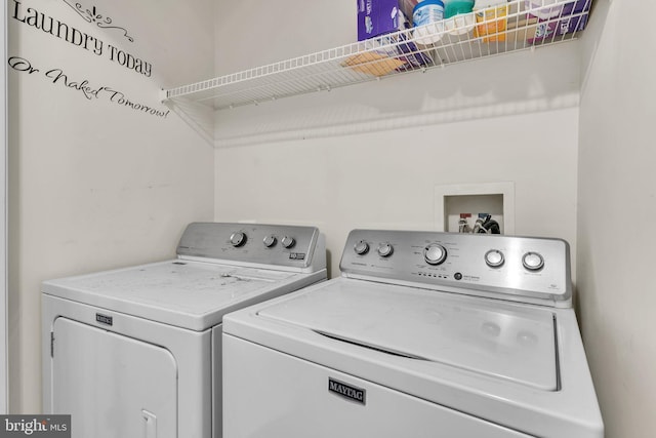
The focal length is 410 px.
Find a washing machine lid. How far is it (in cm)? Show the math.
Pixel: (432, 328)
Endpoints: (263, 308), (555, 351)
Apparent size = sqrt((555 - 263)^2 + (351 - 308)^2) = 295 px
Physical size: about 53.0 cm
Distance = focal length * physical size / apparent size = 410 * 53.0 / 295 = 73.7 cm
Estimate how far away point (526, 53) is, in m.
1.060
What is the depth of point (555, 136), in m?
1.032
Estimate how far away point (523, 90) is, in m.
1.065
